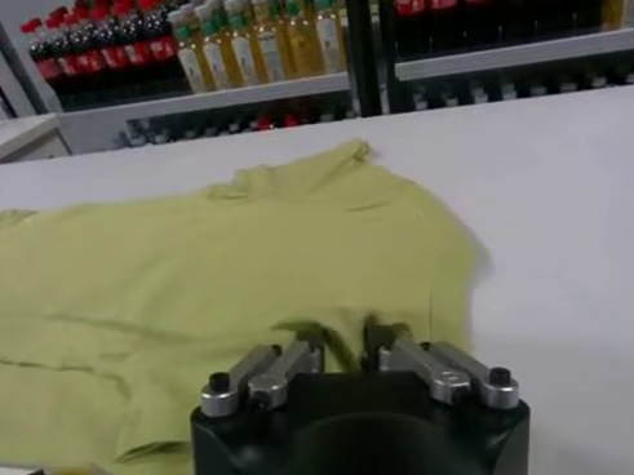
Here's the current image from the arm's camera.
(1) Tell me how far into the scene the spot at pixel 72,409 sits, measured from the camera. Answer in inches. No need to be exact.
Solution: 10 in.
(2) From the camera's point of view, is the spot at pixel 98,44 more than 20 in away? Reply YES or NO.
Solution: YES.
(3) Work out how far the spot at pixel 98,44 is from the spot at pixel 189,378. Answer in inches. No need to be exact.
Solution: 44 in.
(4) Depth-wise, which is further back, the spot at pixel 93,436 or the spot at pixel 155,142?
Solution: The spot at pixel 155,142.
(5) what is distance between the spot at pixel 155,142 and the spot at pixel 93,436
Answer in inches. No need to be exact.
Solution: 47 in.
(6) What distance separates the spot at pixel 630,300 from the camera (inches)? No need to be exact.
Solution: 10 in.
(7) Check if the spot at pixel 189,378 is closer to camera than the spot at pixel 172,438. Reply YES or NO.
Solution: NO.
(8) How much is the distance from the spot at pixel 630,300 to the spot at pixel 72,409 (inches)? No need to be exact.
Solution: 13 in.
